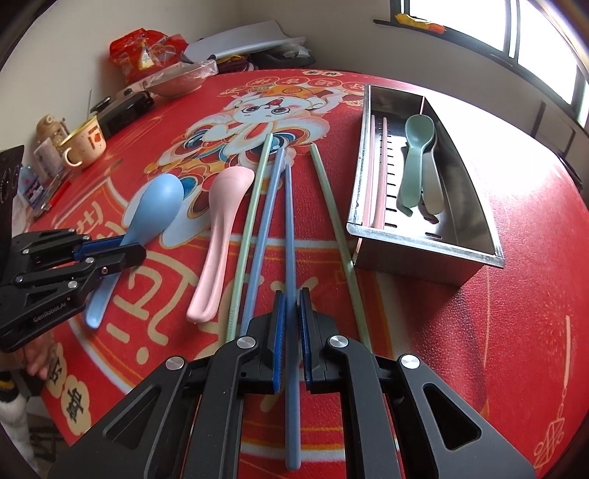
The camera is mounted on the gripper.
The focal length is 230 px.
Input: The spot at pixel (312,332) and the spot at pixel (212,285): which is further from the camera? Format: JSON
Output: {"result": "spot at pixel (212,285)"}
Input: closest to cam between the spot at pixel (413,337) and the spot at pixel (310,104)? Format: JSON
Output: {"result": "spot at pixel (413,337)"}
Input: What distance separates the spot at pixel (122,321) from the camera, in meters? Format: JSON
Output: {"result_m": 0.127}
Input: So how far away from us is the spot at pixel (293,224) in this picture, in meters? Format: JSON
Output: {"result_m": 0.162}
